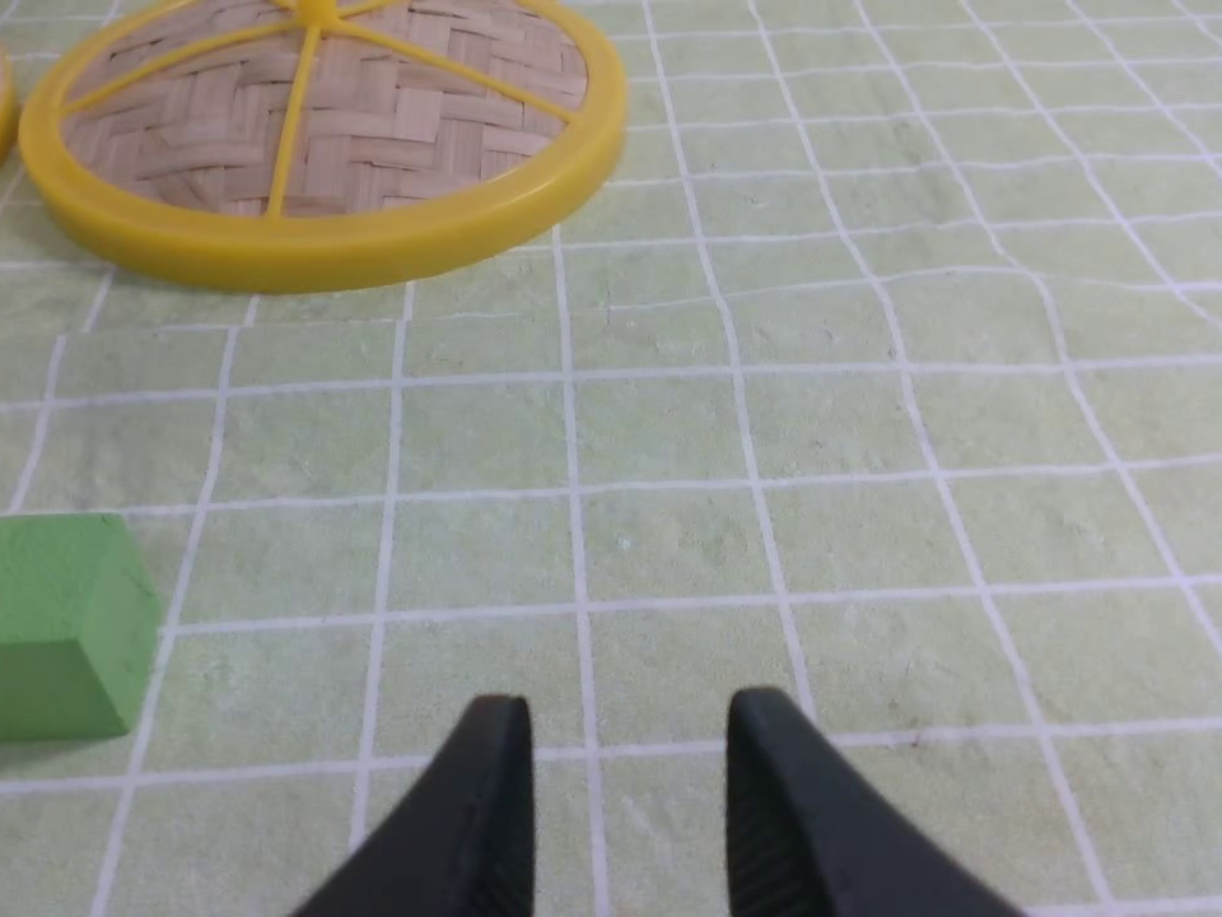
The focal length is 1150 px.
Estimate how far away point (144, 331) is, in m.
0.34
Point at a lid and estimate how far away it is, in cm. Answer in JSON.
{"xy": [325, 139], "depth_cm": 36.0}
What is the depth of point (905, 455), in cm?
29.3
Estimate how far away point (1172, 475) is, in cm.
28.6
